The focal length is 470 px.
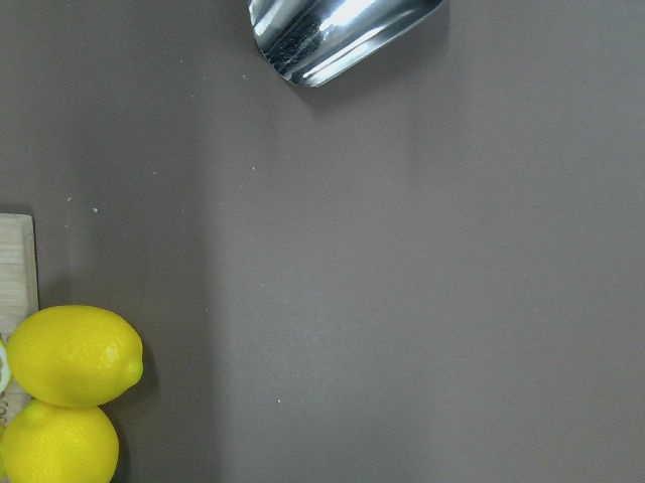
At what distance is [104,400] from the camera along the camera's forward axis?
314 millimetres

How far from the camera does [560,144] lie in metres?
0.340

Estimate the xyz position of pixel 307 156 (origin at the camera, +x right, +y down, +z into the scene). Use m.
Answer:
(-0.012, -0.061, 0.338)

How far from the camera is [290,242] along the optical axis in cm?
34.8

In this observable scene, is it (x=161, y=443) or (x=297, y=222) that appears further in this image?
(x=161, y=443)

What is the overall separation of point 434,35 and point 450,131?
0.067m

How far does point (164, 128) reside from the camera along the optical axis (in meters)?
0.333

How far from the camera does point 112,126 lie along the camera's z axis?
0.332 metres

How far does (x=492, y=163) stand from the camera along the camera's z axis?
34.2 centimetres

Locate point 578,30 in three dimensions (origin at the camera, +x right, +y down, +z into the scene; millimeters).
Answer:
(180, -148, 328)

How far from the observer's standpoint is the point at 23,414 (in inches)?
12.48

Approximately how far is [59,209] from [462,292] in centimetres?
30.6

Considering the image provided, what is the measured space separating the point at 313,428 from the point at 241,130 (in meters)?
0.238

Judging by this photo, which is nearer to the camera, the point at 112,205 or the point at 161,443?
the point at 112,205

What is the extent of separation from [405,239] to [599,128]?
0.162 meters

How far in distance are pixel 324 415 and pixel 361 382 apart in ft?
0.131

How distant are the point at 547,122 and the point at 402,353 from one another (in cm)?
20.3

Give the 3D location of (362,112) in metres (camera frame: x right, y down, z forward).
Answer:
(0.028, -0.092, 0.334)

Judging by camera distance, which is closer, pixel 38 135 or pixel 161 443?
pixel 38 135

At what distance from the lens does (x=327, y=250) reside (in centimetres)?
34.9

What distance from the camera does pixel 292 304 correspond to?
1.166 ft
